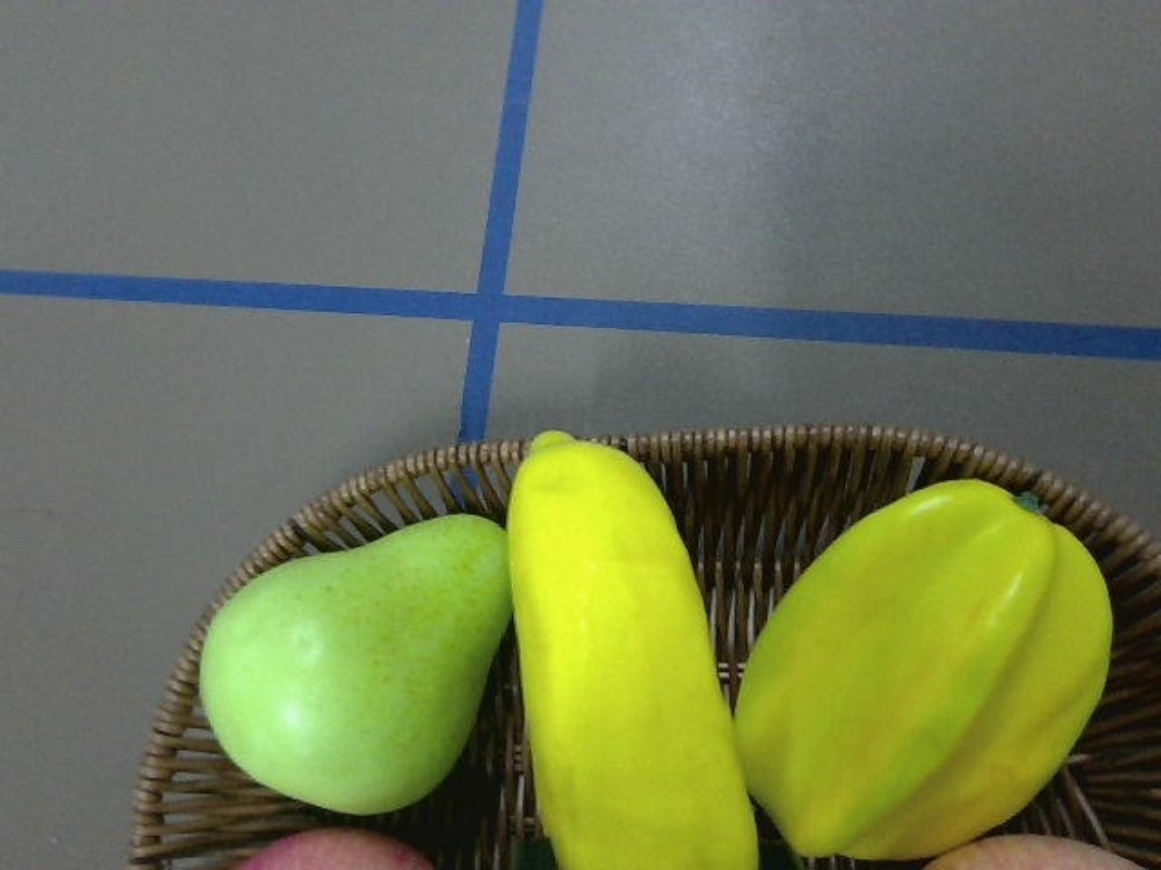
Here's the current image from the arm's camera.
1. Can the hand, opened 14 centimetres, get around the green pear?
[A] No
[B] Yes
[B] Yes
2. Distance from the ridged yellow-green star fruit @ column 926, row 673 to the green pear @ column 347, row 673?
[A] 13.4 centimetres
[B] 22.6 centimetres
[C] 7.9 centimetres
[A] 13.4 centimetres
